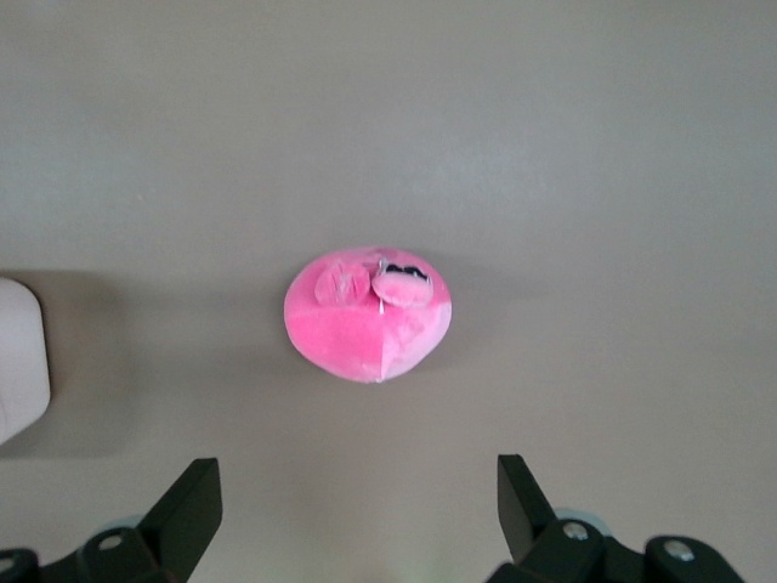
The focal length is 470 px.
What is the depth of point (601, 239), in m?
0.594
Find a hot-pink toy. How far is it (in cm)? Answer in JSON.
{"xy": [368, 309], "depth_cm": 51.0}
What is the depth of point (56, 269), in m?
0.595
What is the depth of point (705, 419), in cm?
63.2
